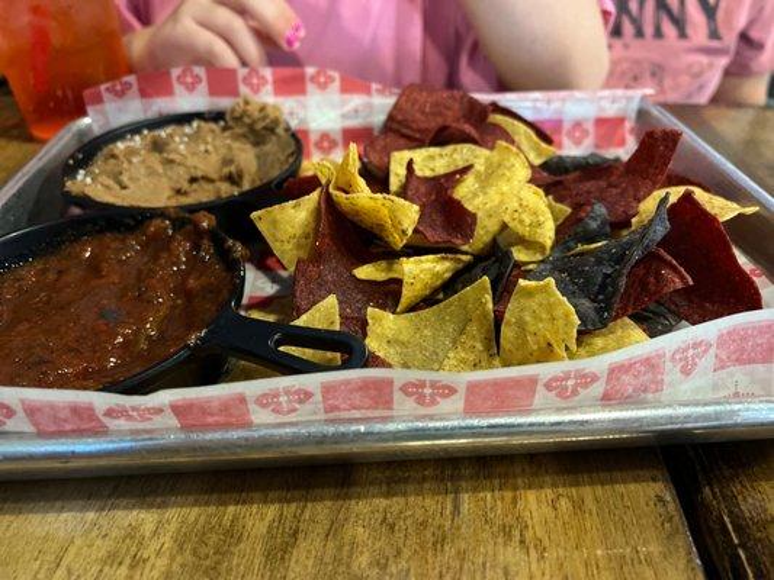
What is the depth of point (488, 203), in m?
0.300
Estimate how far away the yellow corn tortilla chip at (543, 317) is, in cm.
21.5
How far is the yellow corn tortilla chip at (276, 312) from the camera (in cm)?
23.4
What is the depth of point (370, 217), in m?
0.261
